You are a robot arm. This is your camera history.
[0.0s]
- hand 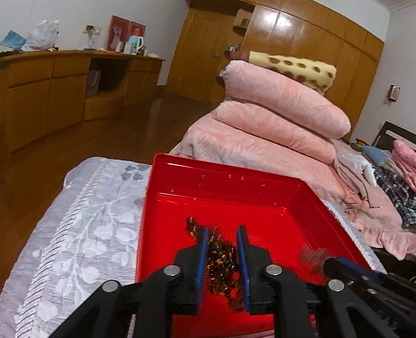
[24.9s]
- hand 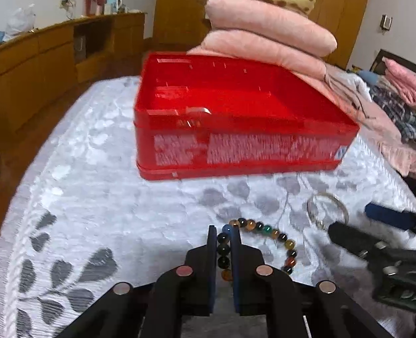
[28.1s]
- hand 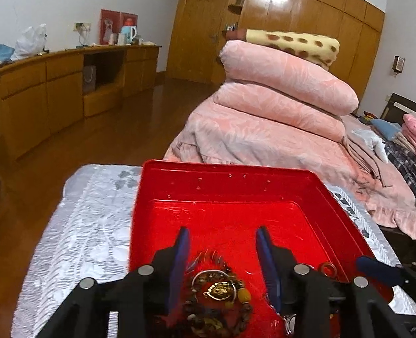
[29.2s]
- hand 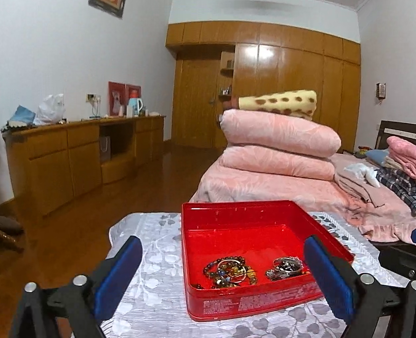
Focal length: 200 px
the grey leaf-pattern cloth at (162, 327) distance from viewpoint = 8 inches
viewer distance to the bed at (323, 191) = 34 inches
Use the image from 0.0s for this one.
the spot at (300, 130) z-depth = 34 inches
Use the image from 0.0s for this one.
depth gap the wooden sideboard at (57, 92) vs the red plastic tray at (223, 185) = 31 inches
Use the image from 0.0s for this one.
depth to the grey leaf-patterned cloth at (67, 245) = 7 inches
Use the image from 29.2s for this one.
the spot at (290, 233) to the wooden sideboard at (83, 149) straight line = 65 inches
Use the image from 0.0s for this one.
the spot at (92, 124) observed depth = 62 inches
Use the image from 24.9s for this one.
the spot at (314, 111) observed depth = 11 inches
